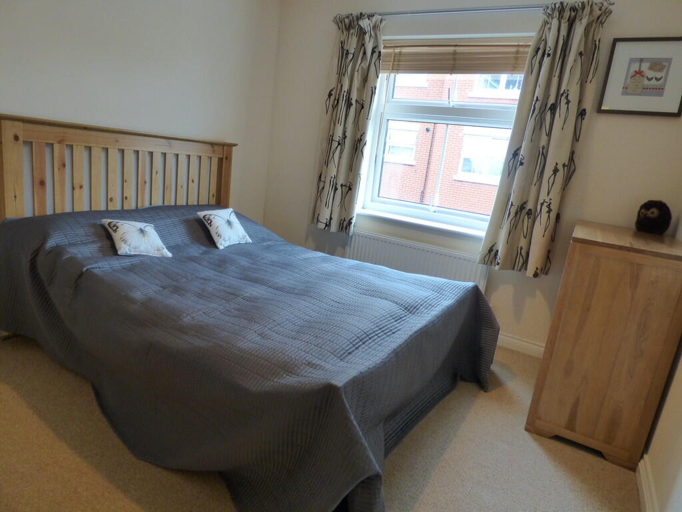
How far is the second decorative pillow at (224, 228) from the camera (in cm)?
268.4
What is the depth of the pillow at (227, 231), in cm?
268.4
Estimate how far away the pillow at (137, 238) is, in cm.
219.9
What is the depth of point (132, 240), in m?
2.149
